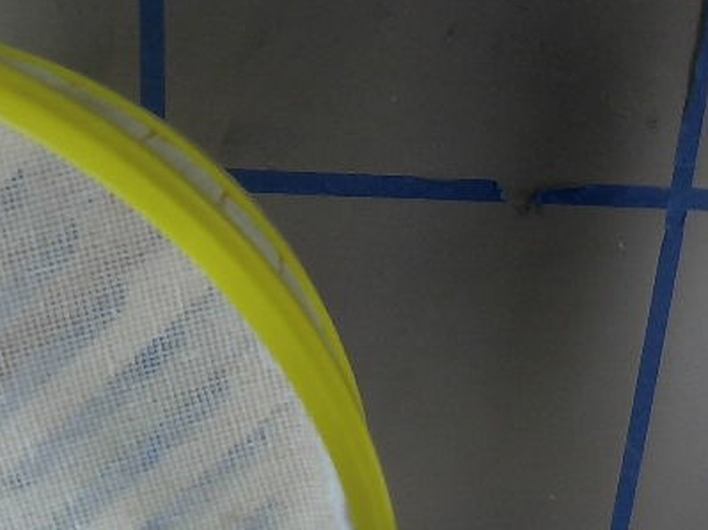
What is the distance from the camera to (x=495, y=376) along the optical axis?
1.288 ft

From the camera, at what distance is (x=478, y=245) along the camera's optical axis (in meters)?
0.375

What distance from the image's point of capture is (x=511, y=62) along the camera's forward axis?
356 millimetres

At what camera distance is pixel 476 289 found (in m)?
0.380

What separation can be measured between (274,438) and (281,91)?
0.213 metres

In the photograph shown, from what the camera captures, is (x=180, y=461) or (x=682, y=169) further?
(x=682, y=169)

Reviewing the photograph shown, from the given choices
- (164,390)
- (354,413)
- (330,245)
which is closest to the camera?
(354,413)

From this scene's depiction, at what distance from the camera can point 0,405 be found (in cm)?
16.3

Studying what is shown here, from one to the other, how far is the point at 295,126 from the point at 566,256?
0.138 metres

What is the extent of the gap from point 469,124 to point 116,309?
0.768ft

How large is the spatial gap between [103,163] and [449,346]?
27.9cm

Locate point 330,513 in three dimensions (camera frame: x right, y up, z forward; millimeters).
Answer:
(-5, -51, 166)

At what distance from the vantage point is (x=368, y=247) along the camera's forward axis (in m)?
0.369

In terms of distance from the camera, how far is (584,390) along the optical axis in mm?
400

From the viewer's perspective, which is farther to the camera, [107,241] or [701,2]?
[701,2]

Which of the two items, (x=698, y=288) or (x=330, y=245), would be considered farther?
(x=698, y=288)

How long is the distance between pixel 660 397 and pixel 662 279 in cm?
6.1

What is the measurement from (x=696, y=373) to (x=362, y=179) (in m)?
0.192

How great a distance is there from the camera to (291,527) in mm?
169

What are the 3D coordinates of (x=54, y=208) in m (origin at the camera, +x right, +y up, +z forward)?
(-0.056, 0.011, 0.153)

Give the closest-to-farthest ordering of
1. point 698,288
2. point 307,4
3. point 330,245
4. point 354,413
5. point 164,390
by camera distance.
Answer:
1. point 354,413
2. point 164,390
3. point 307,4
4. point 330,245
5. point 698,288

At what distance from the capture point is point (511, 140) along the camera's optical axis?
1.197 ft

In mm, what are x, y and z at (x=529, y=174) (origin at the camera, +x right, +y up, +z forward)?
(78, 40, 370)
